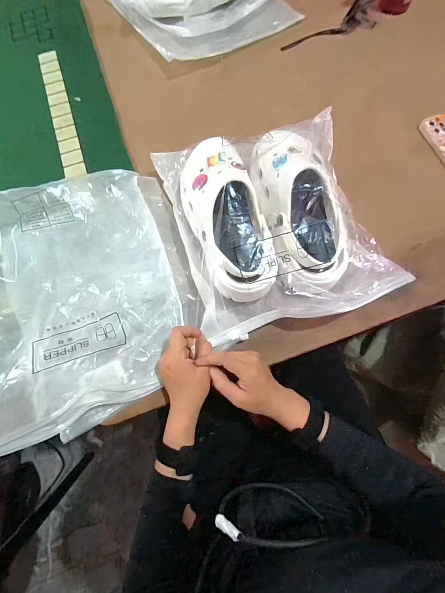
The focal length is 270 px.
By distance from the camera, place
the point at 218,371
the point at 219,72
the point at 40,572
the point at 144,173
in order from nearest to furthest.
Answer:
the point at 218,371
the point at 144,173
the point at 219,72
the point at 40,572

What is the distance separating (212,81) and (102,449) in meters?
1.124

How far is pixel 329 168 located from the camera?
42.2 centimetres

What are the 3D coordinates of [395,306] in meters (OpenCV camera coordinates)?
(0.270, 0.016, 0.427)

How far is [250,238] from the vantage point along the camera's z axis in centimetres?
35.9

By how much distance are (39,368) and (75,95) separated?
20.50 inches

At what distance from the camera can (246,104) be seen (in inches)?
21.04

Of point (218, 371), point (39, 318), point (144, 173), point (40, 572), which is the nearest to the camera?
point (218, 371)

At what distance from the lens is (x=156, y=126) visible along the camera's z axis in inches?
20.70

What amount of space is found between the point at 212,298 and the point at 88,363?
0.629 feet

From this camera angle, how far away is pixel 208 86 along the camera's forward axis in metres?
0.548

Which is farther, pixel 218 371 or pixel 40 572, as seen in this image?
pixel 40 572

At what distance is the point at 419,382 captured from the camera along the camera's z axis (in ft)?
1.975

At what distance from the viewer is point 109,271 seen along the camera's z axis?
0.415 metres

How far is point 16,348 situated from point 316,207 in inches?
17.33

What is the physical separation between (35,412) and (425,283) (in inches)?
23.62

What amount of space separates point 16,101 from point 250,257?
0.579m

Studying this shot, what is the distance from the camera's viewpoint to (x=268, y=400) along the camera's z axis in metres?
0.356

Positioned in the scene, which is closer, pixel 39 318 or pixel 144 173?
pixel 39 318

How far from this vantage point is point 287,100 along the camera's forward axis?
53.8 cm

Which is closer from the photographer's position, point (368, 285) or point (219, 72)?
point (368, 285)

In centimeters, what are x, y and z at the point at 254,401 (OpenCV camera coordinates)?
(4.1, 13.5, 35.2)

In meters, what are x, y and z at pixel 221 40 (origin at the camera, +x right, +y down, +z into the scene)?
(-0.002, -0.532, 0.567)
